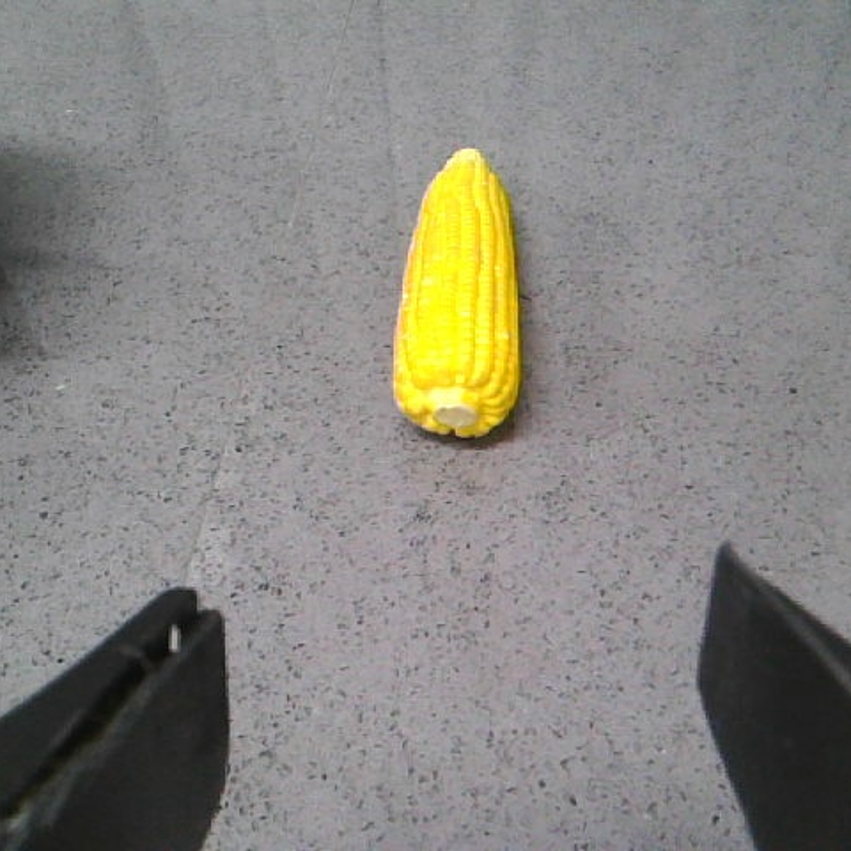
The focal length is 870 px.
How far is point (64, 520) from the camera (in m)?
0.337
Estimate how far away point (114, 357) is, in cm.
39.6
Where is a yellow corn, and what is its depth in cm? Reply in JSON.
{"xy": [456, 380], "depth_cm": 33.2}
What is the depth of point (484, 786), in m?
0.269
